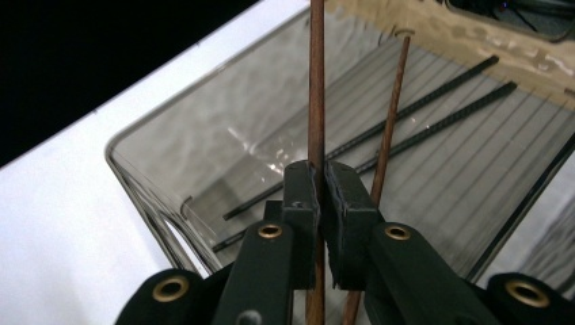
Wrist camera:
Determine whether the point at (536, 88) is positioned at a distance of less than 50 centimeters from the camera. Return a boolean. true
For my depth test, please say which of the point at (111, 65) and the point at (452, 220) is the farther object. the point at (111, 65)
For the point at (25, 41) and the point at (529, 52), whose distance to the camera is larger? the point at (25, 41)
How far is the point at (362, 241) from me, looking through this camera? 7.2 centimeters
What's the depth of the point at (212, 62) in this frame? 30.0 centimeters
